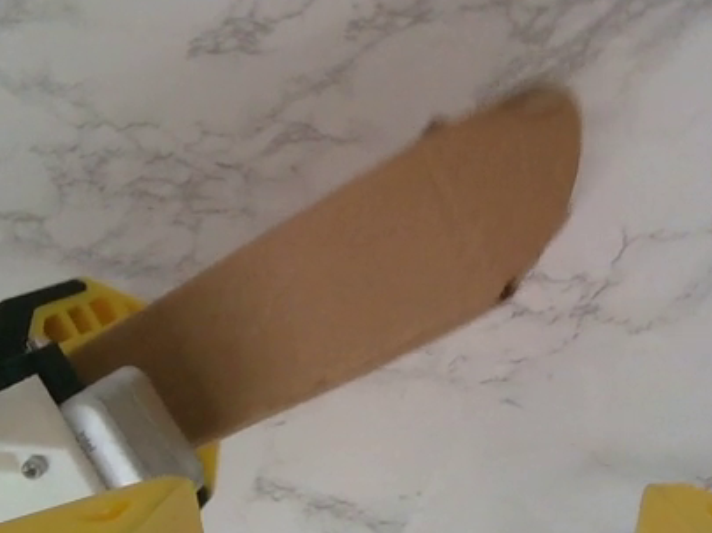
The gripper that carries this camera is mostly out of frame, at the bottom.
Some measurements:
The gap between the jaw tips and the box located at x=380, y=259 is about 12.1 centimetres.
